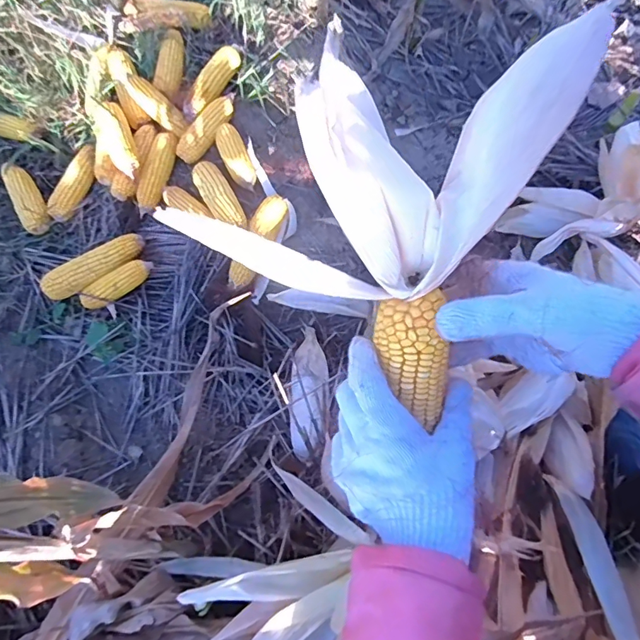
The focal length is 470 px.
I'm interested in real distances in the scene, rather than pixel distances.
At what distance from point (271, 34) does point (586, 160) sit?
0.75m

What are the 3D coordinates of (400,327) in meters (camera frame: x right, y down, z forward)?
(0.053, 0.005, 0.308)

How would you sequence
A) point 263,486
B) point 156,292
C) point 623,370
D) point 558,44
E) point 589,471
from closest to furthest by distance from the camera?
1. point 558,44
2. point 623,370
3. point 589,471
4. point 263,486
5. point 156,292

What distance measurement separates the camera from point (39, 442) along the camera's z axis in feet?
2.52

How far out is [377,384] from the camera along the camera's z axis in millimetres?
307

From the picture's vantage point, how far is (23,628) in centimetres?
68.9

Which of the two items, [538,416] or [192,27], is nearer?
[538,416]

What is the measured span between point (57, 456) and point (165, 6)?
957mm

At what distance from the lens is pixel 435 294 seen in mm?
309

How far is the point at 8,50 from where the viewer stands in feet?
3.20

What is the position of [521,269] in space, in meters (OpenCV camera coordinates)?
(0.137, -0.034, 0.318)

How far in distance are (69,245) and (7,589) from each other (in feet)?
2.26

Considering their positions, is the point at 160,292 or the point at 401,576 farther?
the point at 160,292

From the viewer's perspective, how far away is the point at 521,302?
0.935ft

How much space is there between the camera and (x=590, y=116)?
1.06 meters

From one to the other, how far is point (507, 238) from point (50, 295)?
862mm

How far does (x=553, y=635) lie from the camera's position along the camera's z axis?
1.648 feet

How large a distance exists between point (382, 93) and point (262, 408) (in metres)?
0.74

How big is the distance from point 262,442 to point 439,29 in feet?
3.46

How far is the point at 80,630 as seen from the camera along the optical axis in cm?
56.8

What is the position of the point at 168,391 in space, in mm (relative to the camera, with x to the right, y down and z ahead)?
(-264, 125, 813)

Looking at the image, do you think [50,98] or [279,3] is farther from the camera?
[279,3]

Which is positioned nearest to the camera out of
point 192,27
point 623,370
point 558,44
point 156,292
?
point 558,44
